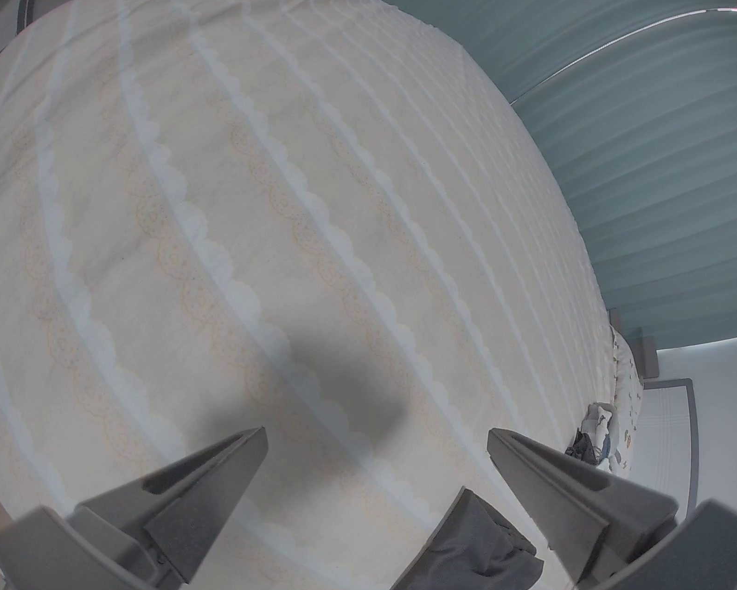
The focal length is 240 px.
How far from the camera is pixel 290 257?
0.480 feet

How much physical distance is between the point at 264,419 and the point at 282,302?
67mm

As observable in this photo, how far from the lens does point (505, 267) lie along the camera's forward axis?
0.959 ft

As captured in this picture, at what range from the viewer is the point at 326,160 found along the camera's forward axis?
17.9cm

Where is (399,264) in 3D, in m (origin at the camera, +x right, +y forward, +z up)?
(0.025, 0.191, 0.025)

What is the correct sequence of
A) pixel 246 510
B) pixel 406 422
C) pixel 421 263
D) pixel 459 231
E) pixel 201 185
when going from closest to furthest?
pixel 246 510 → pixel 201 185 → pixel 406 422 → pixel 421 263 → pixel 459 231

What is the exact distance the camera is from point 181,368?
99 millimetres

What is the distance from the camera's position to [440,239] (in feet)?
0.75

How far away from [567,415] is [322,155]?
0.56 metres

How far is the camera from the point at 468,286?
0.23m

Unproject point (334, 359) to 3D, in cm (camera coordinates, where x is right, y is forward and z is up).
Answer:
(-2.1, 14.4, -4.0)

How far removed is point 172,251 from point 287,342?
0.08m

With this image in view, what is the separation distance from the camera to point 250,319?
0.12 metres

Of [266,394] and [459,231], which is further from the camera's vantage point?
[459,231]

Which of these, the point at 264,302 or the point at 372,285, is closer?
the point at 264,302

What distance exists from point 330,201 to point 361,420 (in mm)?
154

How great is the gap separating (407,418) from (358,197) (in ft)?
0.57

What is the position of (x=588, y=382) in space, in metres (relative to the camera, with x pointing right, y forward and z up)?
(0.579, 0.460, -0.217)

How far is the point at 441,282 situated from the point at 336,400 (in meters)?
0.14

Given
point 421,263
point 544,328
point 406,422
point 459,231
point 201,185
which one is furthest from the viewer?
point 544,328

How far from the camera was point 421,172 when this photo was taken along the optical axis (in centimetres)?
24.0

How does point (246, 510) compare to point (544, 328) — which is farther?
point (544, 328)

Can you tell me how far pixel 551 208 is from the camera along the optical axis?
56.1 cm
